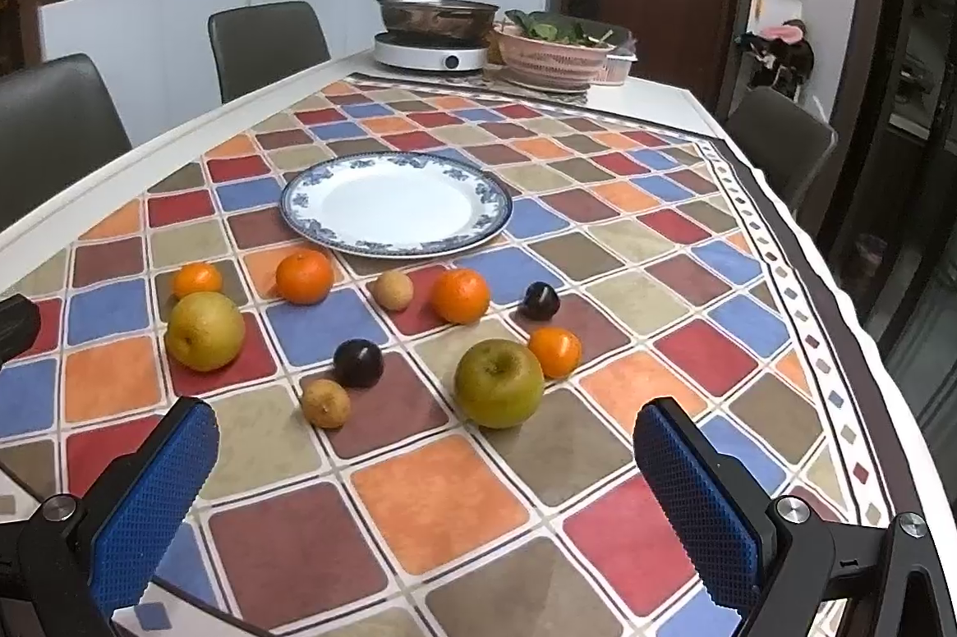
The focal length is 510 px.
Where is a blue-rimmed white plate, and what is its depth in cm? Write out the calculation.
Location: (384, 205)
Opposite edges: (281, 205), (510, 205)
Size in pixels = 510 - 281 = 229 px
Physical size ~ 21.4 cm
Distance from the camera = focal length * physical size / size in pixels = 510 * 21.4 / 229 = 47.7 cm
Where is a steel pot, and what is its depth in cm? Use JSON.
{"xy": [453, 20], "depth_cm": 91.0}
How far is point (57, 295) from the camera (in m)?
0.33
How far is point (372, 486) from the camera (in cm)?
23.4
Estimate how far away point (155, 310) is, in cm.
33.3
